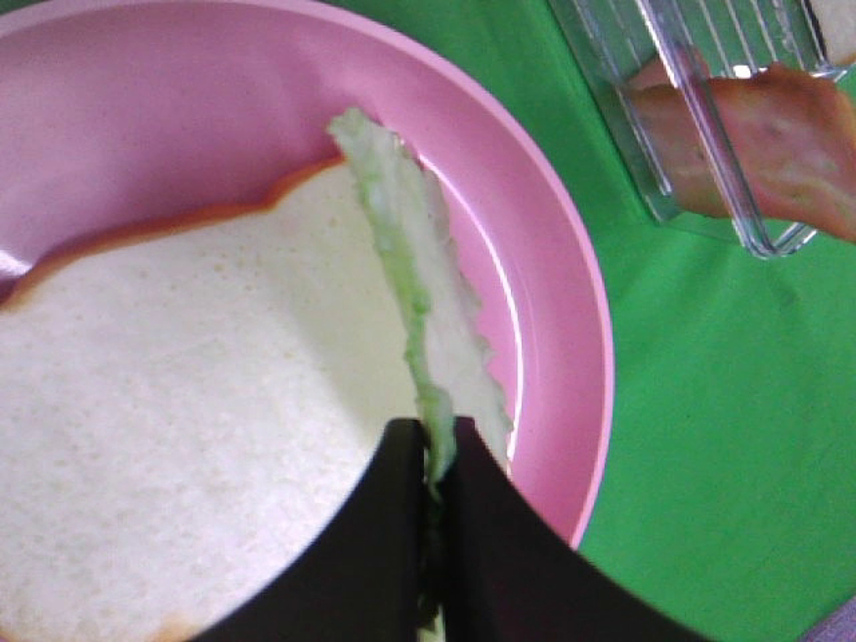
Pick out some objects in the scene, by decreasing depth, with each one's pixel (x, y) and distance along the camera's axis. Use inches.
- clear plastic container: [598, 83], 8.5 in
- bacon slice: [792, 134], 6.0 in
- white bread slice: [182, 413], 6.0 in
- pink plate: [113, 113], 6.0 in

